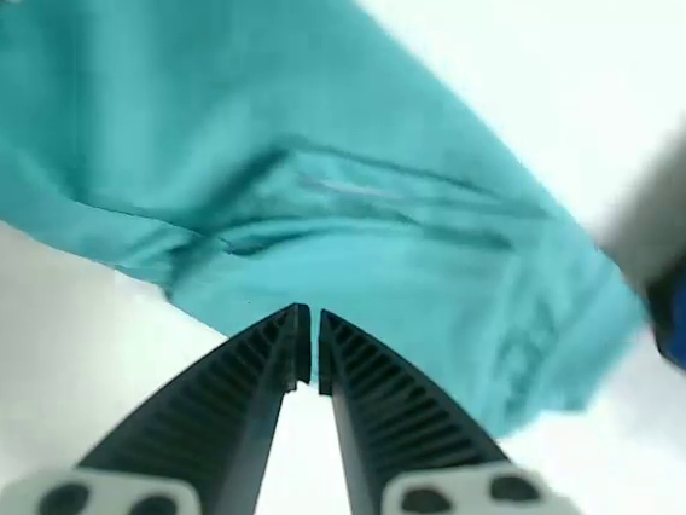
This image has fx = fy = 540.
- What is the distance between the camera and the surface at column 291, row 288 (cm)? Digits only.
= 21.9
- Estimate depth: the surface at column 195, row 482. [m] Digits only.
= 0.081
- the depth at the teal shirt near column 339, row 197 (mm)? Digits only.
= 214
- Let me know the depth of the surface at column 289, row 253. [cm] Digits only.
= 21.6
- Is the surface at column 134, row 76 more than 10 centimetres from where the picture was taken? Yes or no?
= yes
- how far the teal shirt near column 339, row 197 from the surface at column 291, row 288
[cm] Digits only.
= 4.1
